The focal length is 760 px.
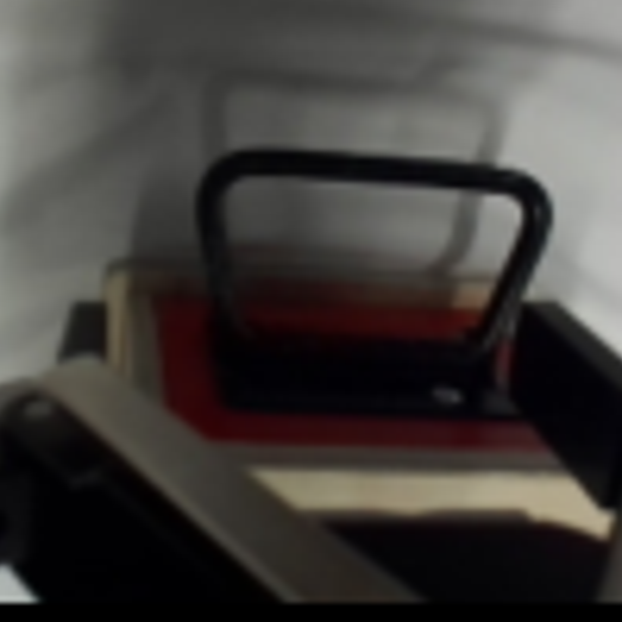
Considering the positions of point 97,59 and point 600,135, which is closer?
point 97,59

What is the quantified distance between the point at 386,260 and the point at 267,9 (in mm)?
101

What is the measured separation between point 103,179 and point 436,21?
0.400ft

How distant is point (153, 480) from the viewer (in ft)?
0.290

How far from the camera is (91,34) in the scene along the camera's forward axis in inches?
8.93

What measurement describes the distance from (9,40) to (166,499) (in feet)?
0.619

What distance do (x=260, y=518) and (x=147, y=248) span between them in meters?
0.193

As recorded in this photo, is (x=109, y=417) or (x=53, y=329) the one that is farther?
(x=53, y=329)

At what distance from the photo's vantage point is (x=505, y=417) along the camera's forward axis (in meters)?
0.246

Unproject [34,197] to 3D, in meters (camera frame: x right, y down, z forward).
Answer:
(-0.094, -0.038, 0.247)

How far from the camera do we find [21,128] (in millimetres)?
235

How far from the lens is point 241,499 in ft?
0.287

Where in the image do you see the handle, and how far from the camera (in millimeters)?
(367, 235), 281 millimeters

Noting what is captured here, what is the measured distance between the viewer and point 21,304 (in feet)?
0.864

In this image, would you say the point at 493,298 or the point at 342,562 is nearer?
the point at 342,562

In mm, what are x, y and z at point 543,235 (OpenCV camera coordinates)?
(67, -23, 241)

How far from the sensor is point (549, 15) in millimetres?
259

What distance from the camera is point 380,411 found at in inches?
9.36
